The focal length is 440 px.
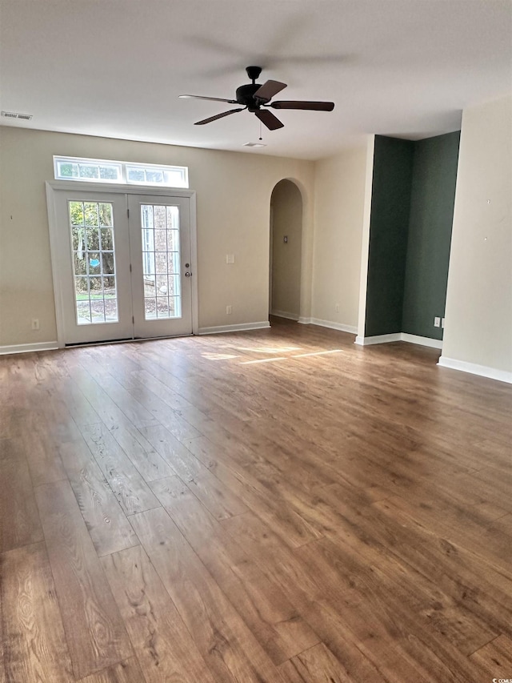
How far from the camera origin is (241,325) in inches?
284

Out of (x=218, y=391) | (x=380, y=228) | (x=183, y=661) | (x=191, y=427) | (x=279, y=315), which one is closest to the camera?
(x=183, y=661)

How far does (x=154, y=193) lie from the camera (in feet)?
20.0

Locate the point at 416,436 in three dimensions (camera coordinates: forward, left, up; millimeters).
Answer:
(3154, -1143, -678)

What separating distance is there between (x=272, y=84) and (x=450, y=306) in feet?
10.1

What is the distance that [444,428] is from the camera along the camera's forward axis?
10.8 ft

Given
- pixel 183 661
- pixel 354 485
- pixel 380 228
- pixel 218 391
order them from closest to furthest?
1. pixel 183 661
2. pixel 354 485
3. pixel 218 391
4. pixel 380 228

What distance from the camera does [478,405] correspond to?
12.4 feet

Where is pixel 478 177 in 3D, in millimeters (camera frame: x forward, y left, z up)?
(4500, -2265, 1667)

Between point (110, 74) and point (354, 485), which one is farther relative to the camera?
point (110, 74)

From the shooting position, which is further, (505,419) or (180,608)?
(505,419)

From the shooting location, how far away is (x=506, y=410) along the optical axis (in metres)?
3.69

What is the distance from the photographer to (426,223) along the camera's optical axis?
5.97 meters

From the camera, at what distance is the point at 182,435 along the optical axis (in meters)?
3.12

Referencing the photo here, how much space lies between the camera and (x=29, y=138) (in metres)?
5.26

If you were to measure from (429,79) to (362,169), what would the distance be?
2.74 meters

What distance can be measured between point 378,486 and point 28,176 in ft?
17.2

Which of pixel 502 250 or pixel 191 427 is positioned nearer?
pixel 191 427

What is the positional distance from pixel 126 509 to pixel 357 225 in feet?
18.3

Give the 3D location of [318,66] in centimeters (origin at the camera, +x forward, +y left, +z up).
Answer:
(351, -49, 217)

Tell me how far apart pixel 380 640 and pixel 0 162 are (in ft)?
19.2

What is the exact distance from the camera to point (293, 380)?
4477 mm

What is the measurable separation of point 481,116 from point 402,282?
7.83 feet
